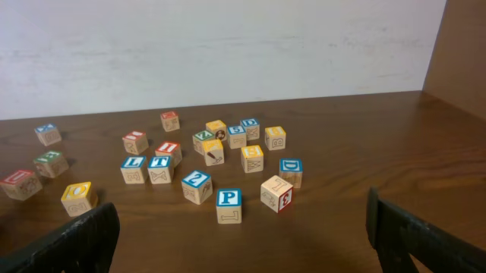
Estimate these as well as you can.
Query: Does the red-faced cube near [20, 185] come before or after the image centre in a left-to-right scan?
Result: Before
Query: Once the photo is flipped top to bottom, which side of the frame holds the red-faced cube near [20, 185], left or right?
Result: Left
